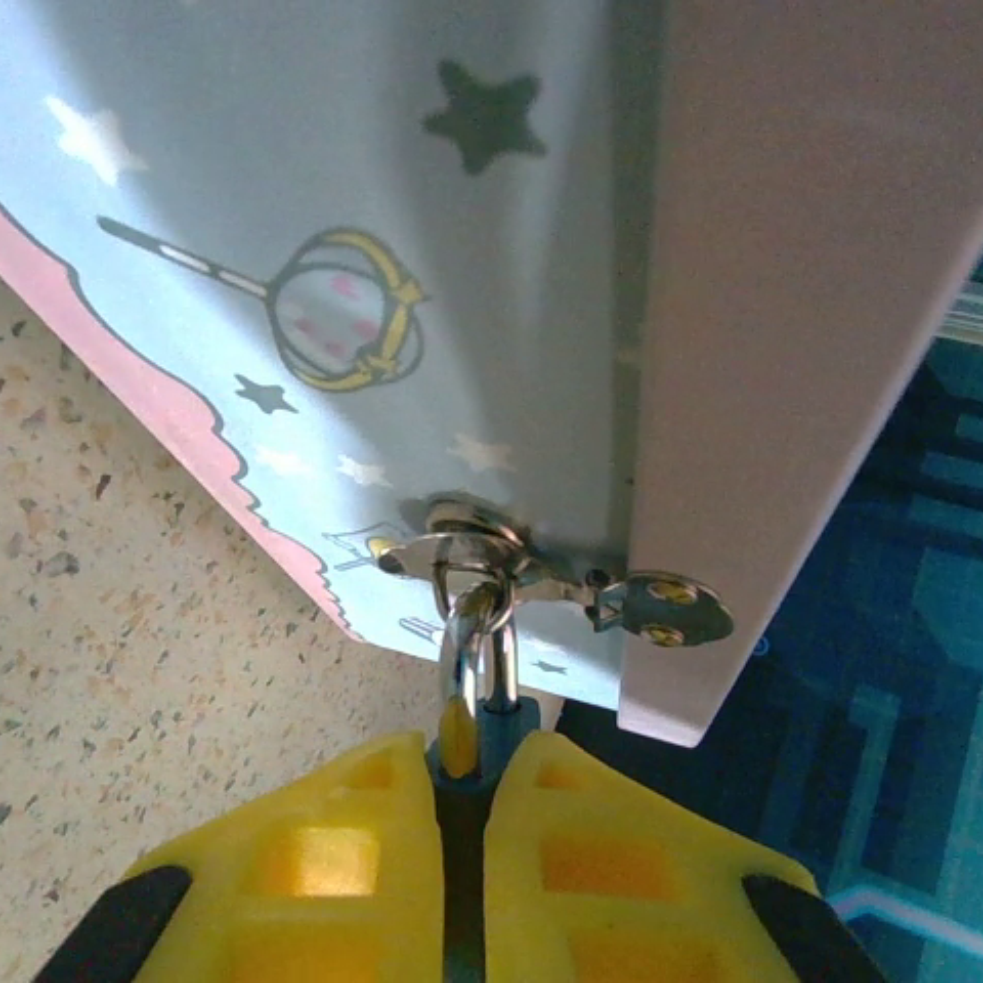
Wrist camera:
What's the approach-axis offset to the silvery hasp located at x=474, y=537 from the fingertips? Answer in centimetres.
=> 0.8 centimetres
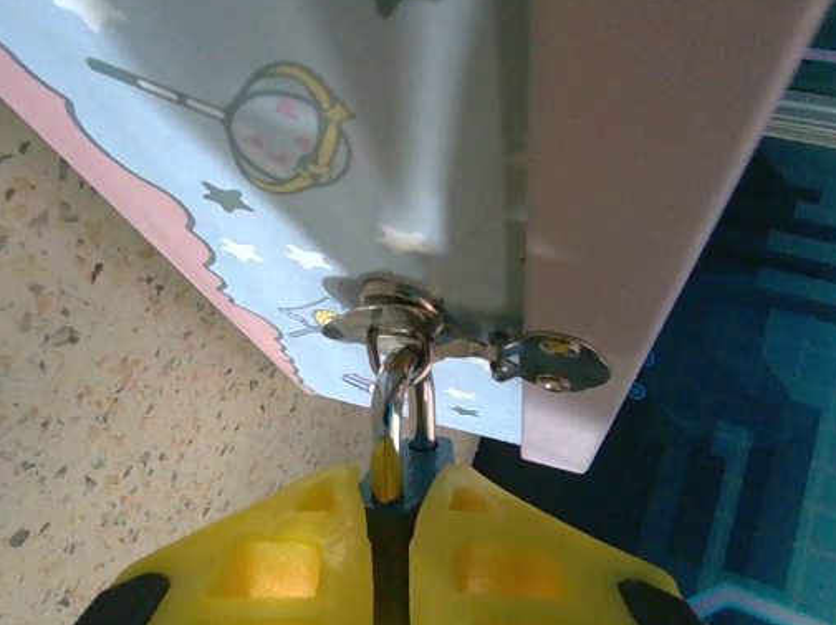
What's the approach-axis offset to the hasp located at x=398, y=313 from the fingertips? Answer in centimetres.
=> 1.1 centimetres
